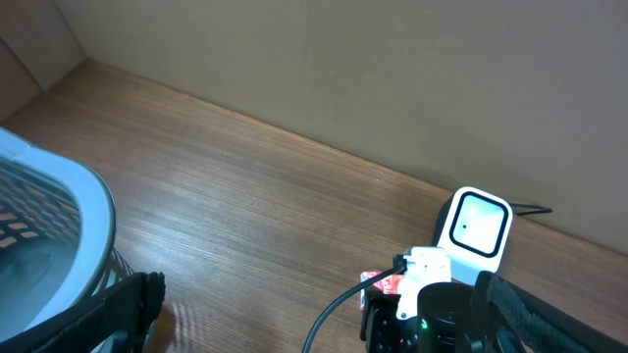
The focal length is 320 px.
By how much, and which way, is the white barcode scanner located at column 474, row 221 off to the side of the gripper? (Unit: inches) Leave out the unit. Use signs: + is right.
+9.2
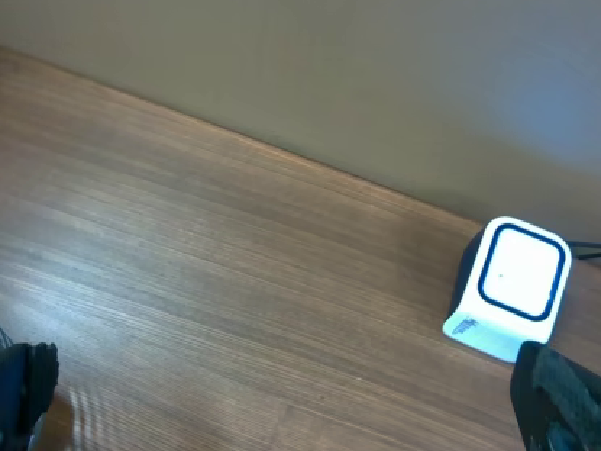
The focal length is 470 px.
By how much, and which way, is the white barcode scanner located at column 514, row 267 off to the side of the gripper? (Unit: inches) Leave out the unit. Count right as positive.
+9.2
